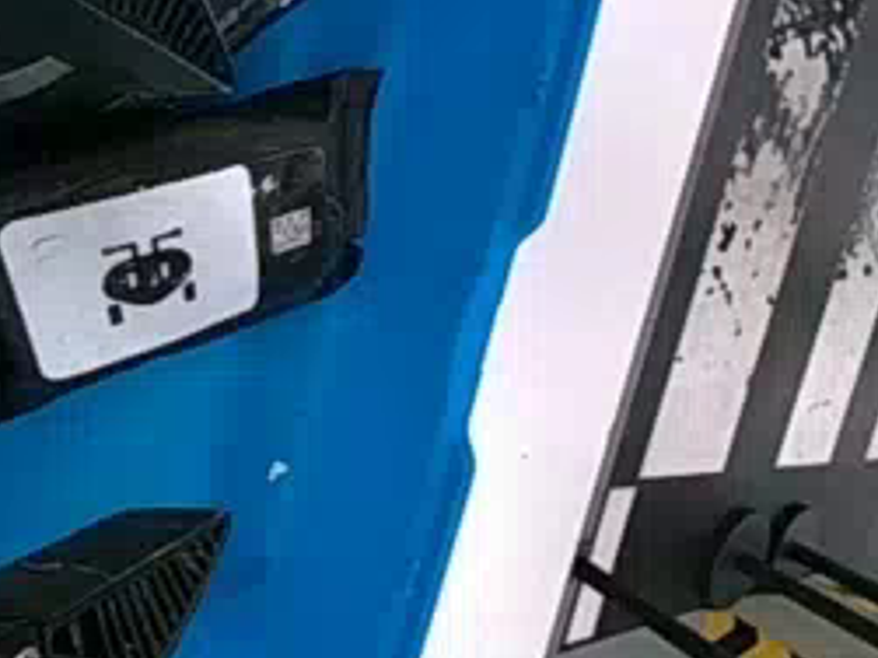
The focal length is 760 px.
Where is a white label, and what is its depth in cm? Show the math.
Pixel: (134, 267)
Endpoints: (17, 306), (258, 245)
Size in pixels = √((258 - 17)² + (306 - 245)²) = 249 px
True size ≈ 6.6 cm
Distance = focal length × true size / size in pixels = 760 × 6.6 / 249 = 20.1 cm
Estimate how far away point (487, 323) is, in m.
0.271
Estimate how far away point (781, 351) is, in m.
2.217
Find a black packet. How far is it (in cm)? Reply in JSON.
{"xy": [89, 253], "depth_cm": 19.9}
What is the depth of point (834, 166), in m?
2.142
